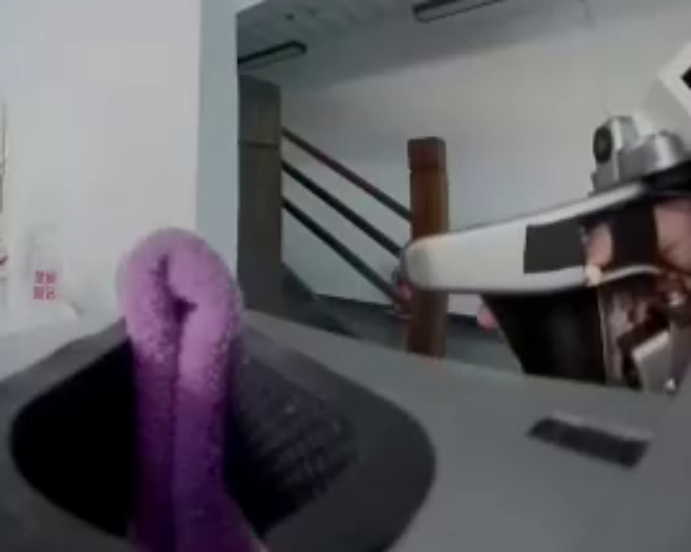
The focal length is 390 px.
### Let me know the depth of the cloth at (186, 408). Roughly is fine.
0.1 metres

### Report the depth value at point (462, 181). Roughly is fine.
3.1 metres

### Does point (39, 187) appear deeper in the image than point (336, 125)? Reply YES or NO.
NO

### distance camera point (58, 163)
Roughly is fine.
0.9 metres

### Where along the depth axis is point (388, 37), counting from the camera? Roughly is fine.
3.0 metres

